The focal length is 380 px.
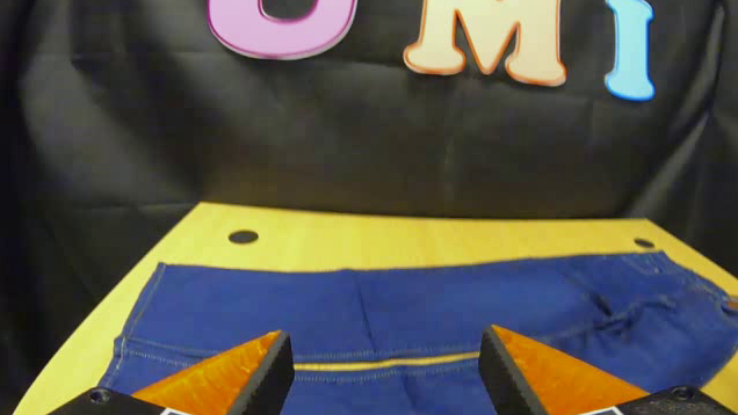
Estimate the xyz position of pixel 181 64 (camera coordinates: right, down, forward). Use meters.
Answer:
(-0.292, -0.242, 0.478)

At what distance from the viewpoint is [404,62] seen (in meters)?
0.509

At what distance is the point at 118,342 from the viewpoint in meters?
0.286

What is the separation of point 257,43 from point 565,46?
49.6 centimetres

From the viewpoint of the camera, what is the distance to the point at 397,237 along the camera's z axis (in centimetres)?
57.3

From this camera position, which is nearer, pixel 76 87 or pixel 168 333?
pixel 168 333

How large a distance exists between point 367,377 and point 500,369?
20.8cm

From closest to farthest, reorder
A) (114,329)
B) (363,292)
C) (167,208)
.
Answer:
(114,329), (363,292), (167,208)

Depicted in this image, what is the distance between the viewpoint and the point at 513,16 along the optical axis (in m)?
0.474

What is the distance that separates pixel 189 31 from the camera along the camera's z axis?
17.91 inches

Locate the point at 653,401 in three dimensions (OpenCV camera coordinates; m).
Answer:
(0.081, 0.068, 0.070)

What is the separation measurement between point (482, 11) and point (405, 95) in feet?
0.643

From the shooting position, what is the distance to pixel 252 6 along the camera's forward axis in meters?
0.445

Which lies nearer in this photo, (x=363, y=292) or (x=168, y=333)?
(x=168, y=333)

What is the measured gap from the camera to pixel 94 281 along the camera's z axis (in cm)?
61.0

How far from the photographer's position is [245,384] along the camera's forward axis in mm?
111

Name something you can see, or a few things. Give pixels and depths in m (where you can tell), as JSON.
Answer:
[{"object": "cuffs", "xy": [134, 329], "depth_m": 0.310}, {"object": "waist", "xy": [720, 318]}, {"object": "wooden table", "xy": [400, 225], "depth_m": 0.610}]

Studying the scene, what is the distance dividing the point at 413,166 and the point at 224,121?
0.313 metres
